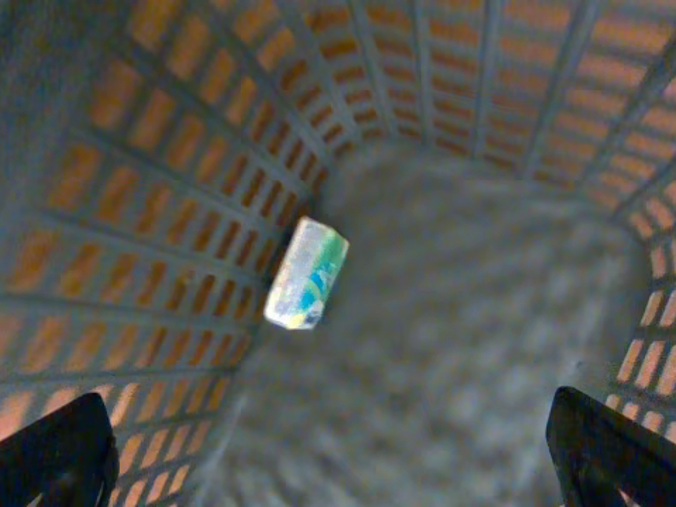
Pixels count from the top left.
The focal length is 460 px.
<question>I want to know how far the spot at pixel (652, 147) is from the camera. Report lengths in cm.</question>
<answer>I'd estimate 21.8cm.</answer>
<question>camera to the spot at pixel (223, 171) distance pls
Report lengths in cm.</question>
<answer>Close to 24.7cm.</answer>
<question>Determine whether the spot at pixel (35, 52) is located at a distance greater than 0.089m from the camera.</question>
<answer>yep</answer>
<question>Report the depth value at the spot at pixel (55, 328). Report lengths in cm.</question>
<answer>About 19.3cm.</answer>
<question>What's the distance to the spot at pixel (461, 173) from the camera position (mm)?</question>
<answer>335mm from the camera.</answer>
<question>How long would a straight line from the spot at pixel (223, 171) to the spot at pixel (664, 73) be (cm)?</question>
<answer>approx 20.3cm</answer>
